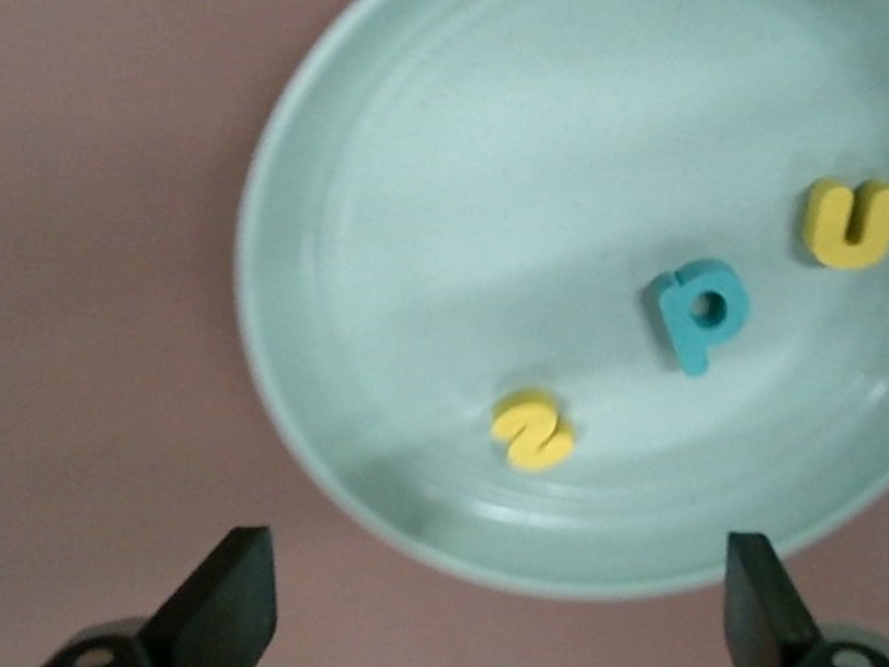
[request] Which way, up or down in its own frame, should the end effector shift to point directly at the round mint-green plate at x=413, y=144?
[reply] up
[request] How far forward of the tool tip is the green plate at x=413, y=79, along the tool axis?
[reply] approximately 36 millimeters
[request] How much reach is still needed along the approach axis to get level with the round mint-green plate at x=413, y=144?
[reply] approximately 43 millimeters
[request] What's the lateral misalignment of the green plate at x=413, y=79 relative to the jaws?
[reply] left: 24 millimeters
